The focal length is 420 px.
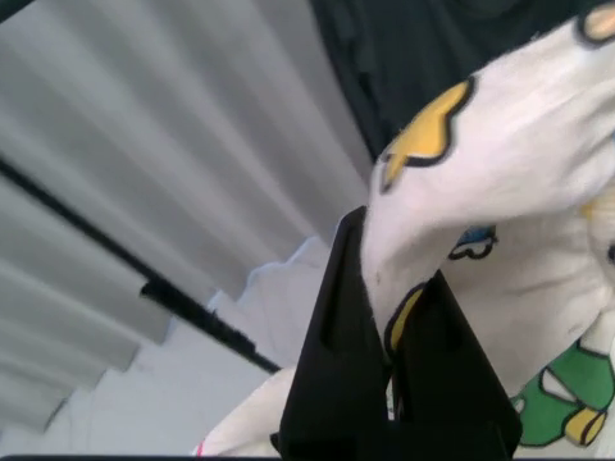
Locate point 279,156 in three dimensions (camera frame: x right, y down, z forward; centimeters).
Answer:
(-8.4, -23.3, 133.1)

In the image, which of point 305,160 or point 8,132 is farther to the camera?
point 305,160

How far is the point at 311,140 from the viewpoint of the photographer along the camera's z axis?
4.369 ft

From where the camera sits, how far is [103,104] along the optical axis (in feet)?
3.559

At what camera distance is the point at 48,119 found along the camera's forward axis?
106.9 cm

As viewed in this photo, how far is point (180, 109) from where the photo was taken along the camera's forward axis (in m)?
1.146

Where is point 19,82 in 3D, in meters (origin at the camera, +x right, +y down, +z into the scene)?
(-0.660, -0.342, 1.001)

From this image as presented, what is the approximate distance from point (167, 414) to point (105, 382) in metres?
0.384

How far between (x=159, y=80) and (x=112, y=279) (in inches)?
29.21

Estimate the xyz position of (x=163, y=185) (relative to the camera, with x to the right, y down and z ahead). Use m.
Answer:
(-0.433, -0.138, 1.294)

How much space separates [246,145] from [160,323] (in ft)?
2.742

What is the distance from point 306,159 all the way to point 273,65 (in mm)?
340

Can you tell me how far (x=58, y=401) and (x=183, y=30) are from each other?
1.523 m

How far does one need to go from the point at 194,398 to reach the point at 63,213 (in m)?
1.055

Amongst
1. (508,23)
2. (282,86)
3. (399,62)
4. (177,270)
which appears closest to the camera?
(508,23)

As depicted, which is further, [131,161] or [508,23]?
[131,161]

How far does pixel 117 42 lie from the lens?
1.003m

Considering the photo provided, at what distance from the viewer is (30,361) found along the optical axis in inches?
60.20

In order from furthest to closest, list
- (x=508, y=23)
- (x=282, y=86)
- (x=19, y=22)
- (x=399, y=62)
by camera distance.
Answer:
(x=282, y=86)
(x=19, y=22)
(x=399, y=62)
(x=508, y=23)

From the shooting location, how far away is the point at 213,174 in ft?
4.309

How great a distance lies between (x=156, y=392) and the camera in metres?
1.540

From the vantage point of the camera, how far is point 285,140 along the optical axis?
131.5 cm

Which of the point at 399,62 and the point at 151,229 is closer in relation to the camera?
the point at 399,62
